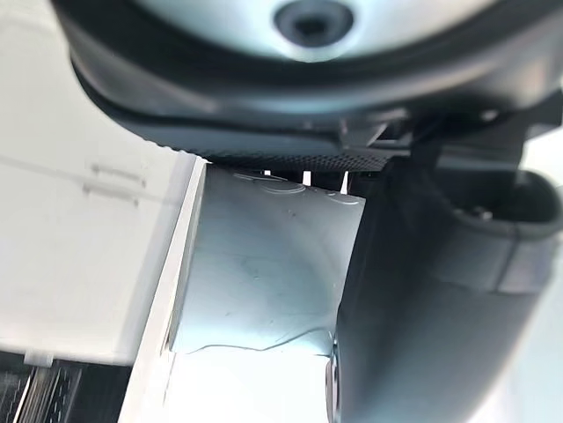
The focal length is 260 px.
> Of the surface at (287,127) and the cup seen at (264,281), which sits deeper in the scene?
the cup seen at (264,281)
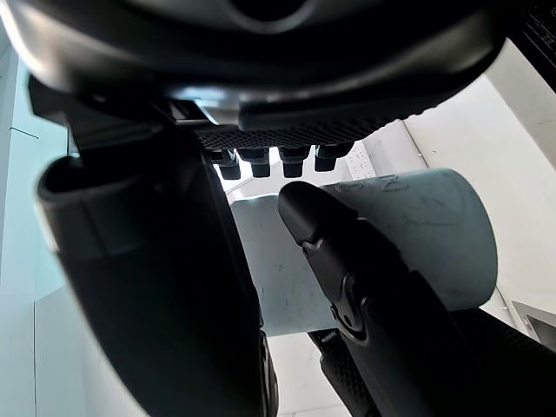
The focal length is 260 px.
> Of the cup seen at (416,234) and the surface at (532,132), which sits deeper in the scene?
the surface at (532,132)
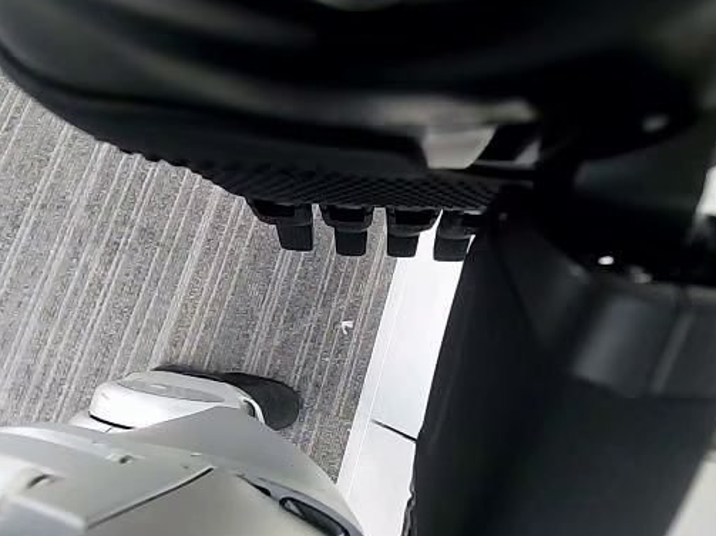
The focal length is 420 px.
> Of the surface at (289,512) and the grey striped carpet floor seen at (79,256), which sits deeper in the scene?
the grey striped carpet floor seen at (79,256)
